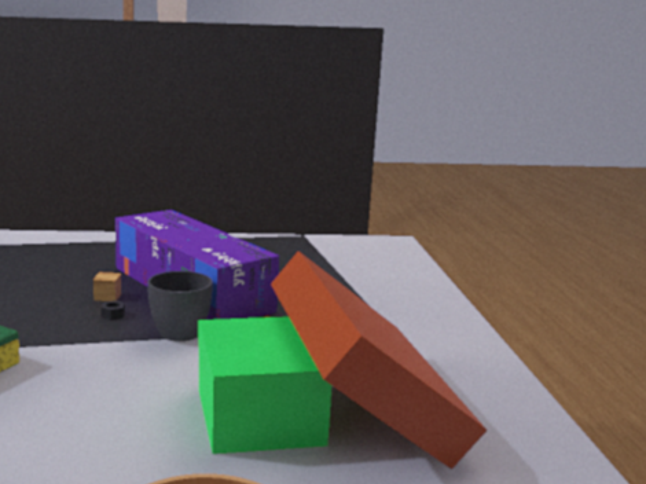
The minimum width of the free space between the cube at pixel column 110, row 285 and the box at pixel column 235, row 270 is 30 mm.
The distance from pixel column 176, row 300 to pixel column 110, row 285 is 121 mm.
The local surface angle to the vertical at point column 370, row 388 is 0 deg.
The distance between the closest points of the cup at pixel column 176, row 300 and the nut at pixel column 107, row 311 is 38 mm.
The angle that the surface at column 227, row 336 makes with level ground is 0 deg.
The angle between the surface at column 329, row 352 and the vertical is 38 deg.
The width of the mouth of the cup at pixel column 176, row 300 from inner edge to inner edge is 49 mm.
